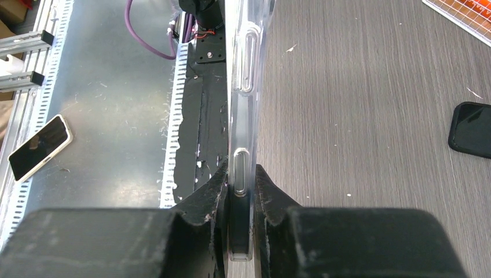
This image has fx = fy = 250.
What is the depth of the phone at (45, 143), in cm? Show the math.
Actual span ≈ 16.7 cm
Edge pixels: (12, 171), (67, 125)
Span in pixels = √((67 - 12)² + (171 - 125)²) = 72 px
Depth = focal length × actual span / span in pixels = 250 × 16.7 / 72 = 58.0 cm
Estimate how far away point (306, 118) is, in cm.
43.2
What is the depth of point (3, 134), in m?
0.71
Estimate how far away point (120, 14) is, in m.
0.61
